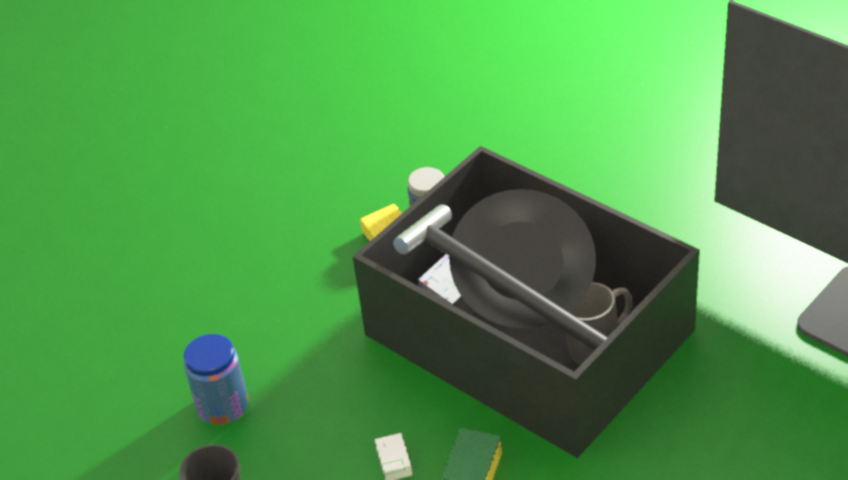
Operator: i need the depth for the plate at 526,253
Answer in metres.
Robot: 2.2
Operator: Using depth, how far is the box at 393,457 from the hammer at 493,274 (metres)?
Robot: 0.3
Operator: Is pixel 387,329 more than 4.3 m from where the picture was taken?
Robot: No.
